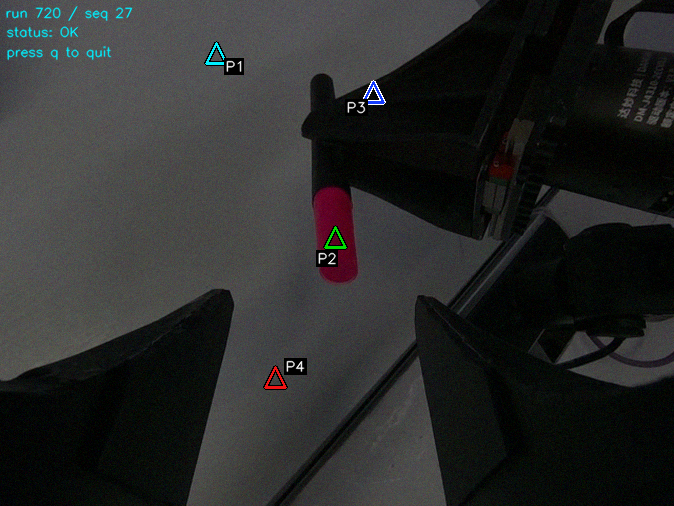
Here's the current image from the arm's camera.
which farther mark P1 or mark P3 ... Mark P1.
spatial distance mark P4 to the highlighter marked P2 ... 8 inches.
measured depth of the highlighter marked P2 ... 6 inches.
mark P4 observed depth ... 13 inches.
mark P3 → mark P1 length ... 10 inches.
